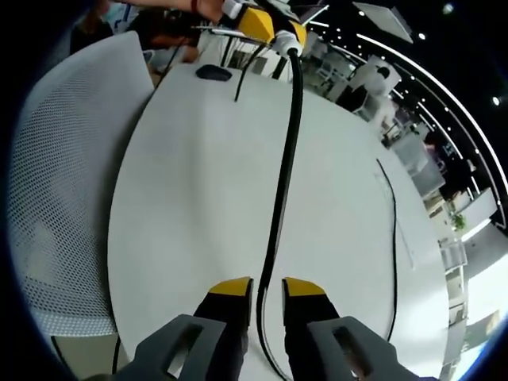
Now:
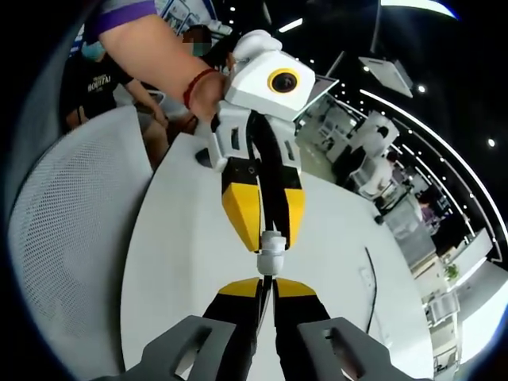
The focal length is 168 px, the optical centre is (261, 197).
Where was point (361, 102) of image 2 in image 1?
[359, 47]
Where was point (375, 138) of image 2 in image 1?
[376, 78]
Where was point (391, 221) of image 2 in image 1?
[399, 152]
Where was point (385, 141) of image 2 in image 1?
[386, 82]
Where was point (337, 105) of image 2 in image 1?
[334, 50]
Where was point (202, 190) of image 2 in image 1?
[206, 93]
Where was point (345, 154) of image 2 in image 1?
[346, 93]
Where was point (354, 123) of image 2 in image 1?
[353, 68]
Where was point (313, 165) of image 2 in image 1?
hidden
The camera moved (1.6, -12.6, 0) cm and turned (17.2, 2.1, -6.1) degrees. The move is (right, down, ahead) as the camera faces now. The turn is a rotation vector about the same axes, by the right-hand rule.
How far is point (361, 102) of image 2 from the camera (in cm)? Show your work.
Match in image 1: (359, 47)
Lens distortion: too large to triangulate
Depth by eye ≈ 379.8 cm
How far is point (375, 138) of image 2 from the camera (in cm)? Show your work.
Match in image 1: (376, 78)
Lens distortion: too large to triangulate
Depth by eye ≈ 241.3 cm
